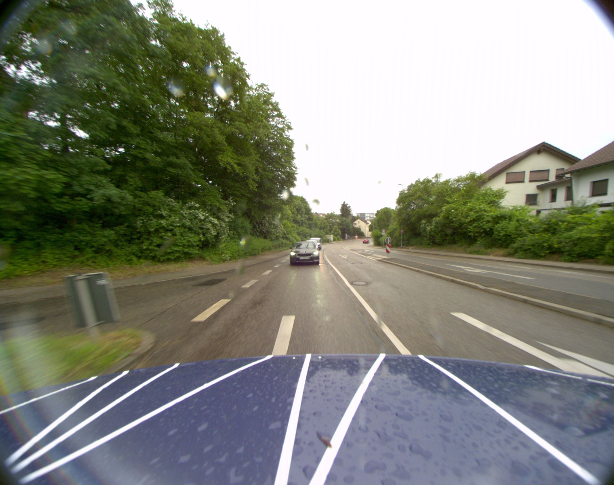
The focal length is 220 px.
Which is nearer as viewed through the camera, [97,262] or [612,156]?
[97,262]

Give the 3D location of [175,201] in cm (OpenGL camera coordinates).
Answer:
(-877, 270, -1471)

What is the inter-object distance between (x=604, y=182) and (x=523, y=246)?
12.3m

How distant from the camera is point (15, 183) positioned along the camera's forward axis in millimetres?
6342

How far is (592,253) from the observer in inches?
440

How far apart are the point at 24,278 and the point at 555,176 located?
150ft

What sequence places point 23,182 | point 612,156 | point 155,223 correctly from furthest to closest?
point 612,156 > point 155,223 > point 23,182

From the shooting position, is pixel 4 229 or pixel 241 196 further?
pixel 241 196

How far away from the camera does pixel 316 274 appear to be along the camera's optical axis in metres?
10.5

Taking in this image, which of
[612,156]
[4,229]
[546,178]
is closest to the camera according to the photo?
[4,229]

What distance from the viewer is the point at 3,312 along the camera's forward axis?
5.58 meters

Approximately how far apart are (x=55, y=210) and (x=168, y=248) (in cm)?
430

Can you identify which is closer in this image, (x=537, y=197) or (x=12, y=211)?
(x=12, y=211)

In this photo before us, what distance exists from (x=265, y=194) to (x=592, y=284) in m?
20.7

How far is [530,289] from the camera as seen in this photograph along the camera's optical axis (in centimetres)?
658

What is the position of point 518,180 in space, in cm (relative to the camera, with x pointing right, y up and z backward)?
(2723, 801, -2810)

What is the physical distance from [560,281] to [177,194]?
65.9ft

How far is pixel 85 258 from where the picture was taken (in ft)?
30.4

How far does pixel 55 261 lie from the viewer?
846 cm

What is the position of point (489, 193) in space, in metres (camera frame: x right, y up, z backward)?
(17.29, 4.66, -20.69)

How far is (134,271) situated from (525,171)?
41.3 m

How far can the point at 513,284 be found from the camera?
286 inches

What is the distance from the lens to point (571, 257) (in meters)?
12.1
